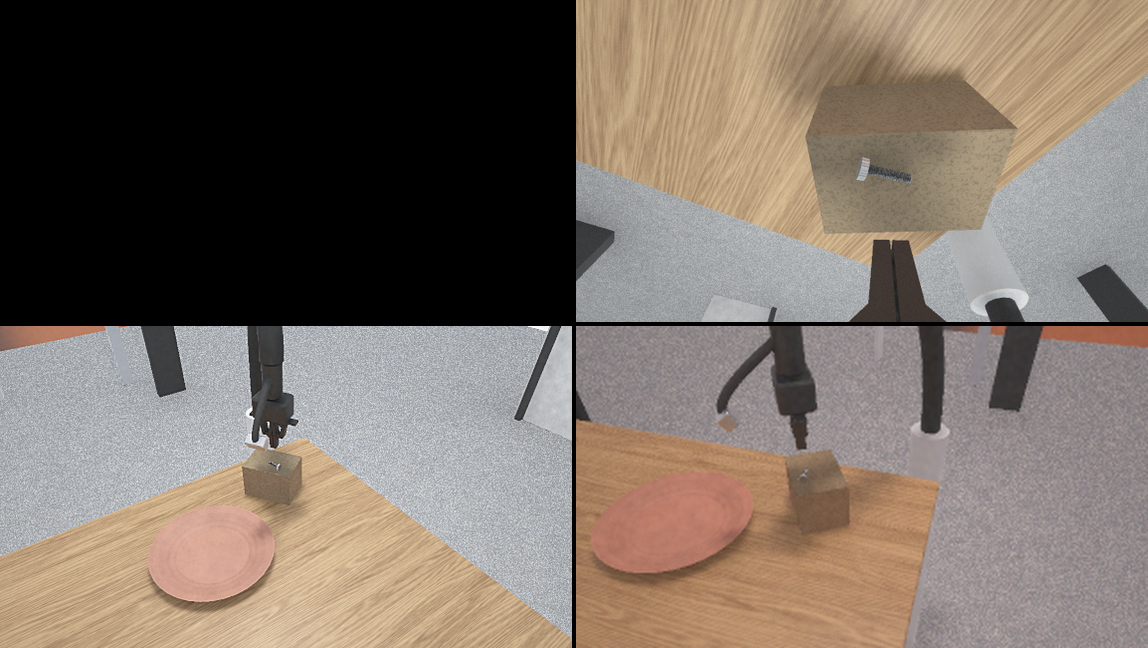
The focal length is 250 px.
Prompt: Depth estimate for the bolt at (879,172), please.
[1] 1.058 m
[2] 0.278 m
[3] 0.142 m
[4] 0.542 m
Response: [3] 0.142 m

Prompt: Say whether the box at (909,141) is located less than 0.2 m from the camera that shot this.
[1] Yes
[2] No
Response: [1] Yes

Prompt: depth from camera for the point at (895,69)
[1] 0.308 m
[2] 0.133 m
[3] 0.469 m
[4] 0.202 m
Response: [4] 0.202 m

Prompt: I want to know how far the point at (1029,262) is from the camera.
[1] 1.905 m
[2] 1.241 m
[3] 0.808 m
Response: [1] 1.905 m

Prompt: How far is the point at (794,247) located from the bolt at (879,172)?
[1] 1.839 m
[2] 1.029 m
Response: [1] 1.839 m

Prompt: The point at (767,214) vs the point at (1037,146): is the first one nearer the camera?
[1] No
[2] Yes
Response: [1] No

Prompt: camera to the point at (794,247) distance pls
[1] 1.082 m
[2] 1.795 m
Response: [2] 1.795 m

